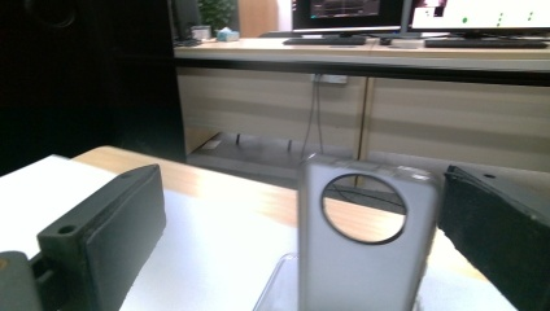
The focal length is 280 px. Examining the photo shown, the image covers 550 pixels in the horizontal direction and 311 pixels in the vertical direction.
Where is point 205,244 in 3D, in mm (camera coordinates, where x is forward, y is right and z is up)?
(334, -82, -106)

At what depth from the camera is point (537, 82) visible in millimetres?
772

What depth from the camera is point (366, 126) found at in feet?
4.606

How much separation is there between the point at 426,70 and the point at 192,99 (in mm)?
1310

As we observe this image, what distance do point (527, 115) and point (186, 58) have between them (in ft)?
4.641

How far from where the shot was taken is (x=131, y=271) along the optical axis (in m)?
0.073

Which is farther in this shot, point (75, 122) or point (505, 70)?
point (75, 122)

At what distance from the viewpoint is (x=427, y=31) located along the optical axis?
4.547ft

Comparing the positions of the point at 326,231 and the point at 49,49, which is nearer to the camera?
the point at 326,231

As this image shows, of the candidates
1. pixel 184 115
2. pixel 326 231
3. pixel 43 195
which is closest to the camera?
pixel 326 231

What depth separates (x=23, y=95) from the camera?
44.68 inches

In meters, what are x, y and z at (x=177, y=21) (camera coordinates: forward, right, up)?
(1.886, -0.655, 0.899)

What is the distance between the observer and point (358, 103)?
136.5 centimetres

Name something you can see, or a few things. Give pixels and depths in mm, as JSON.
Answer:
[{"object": "holed plate", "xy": [363, 259], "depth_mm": 187}]

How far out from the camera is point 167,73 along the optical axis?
127.3cm

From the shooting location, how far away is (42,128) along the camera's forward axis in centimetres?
120.2

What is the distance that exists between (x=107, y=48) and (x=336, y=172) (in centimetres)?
155.8

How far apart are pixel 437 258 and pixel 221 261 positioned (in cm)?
24.3
